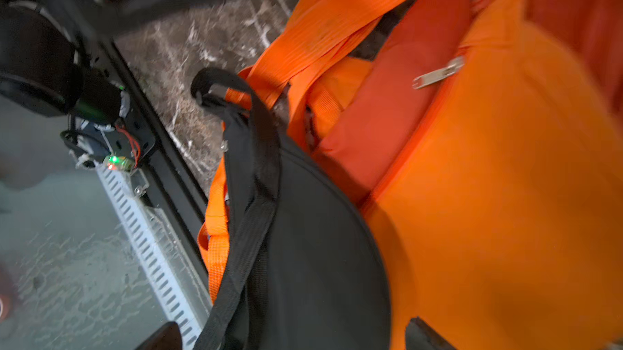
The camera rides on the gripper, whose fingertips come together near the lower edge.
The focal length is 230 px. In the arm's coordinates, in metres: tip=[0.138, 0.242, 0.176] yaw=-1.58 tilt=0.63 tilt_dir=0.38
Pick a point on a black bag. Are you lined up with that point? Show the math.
Black bag: at (297, 329)
Where the gripper would land, going straight down: (323, 285)
Offset right in the image ≈ -0.023 m
Offset up in the image ≈ -0.035 m
Image right, in the arm's axes = (cos(yaw), sin(yaw)) = (cos(-1.58), sin(-1.58)) = (-0.009, -1.000)
Image up, in the arm's axes = (-sin(yaw), cos(yaw)) = (1.000, -0.009)
Move = offset right × image right + offset up × image up = -0.023 × (-0.009, -1.000) + (-0.035) × (1.000, -0.009) = (-0.035, 0.023) m
Goal = tip + move = (0.138, 0.242) + (-0.035, 0.023) = (0.103, 0.265) m
Distance to move = √((-0.035)² + 0.023²) = 0.042 m
Lined up (within 0.02 m)? 0.042 ≥ 0.02, so no
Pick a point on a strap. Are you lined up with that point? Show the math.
Strap: at (247, 246)
Where the gripper would land, going straight down: (323, 285)
Offset right in the image ≈ -0.067 m
Offset up in the image ≈ 0.026 m
Image right, in the arm's axes = (cos(yaw), sin(yaw)) = (cos(-1.58), sin(-1.58)) = (-0.009, -1.000)
Image up, in the arm's axes = (-sin(yaw), cos(yaw)) = (1.000, -0.009)
Move = offset right × image right + offset up × image up = -0.067 × (-0.009, -1.000) + 0.026 × (1.000, -0.009) = (0.027, 0.067) m
Goal = tip + move = (0.138, 0.242) + (0.027, 0.067) = (0.165, 0.309) m
Distance to move = √(0.027² + 0.067²) = 0.072 m
Lined up (within 0.02 m)? 0.072 ≥ 0.02, so no
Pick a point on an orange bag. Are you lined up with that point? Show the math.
Orange bag: at (493, 209)
Where the gripper would land, going straight down: (323, 285)
Offset right in the image ≈ 0.118 m
Offset up in the image ≈ 0.055 m
Image right, in the arm's axes = (cos(yaw), sin(yaw)) = (cos(-1.58), sin(-1.58)) = (-0.009, -1.000)
Image up, in the arm's axes = (-sin(yaw), cos(yaw)) = (1.000, -0.009)
Move = offset right × image right + offset up × image up = 0.118 × (-0.009, -1.000) + 0.055 × (1.000, -0.009) = (0.054, -0.118) m
Goal = tip + move = (0.138, 0.242) + (0.054, -0.118) = (0.192, 0.124) m
Distance to move = √(0.054² + (-0.118)²) = 0.130 m
Lined up (within 0.02 m)? 0.130 ≥ 0.02, so no
